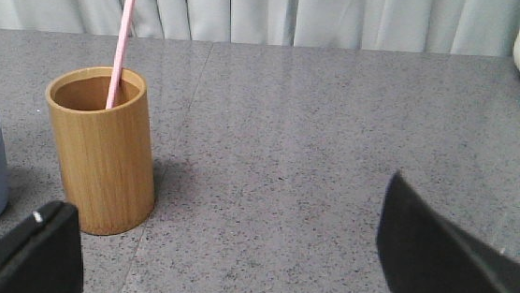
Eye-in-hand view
### Left or right: in which direction does the tan bamboo holder at (103, 143) need to move to be horizontally centred, with the camera kept still?
(A) right (B) left
A

### Is the tan bamboo holder at (103, 143) too wide to go between the gripper's fingers at their full opening of 20 cm?
(A) Yes (B) No
B

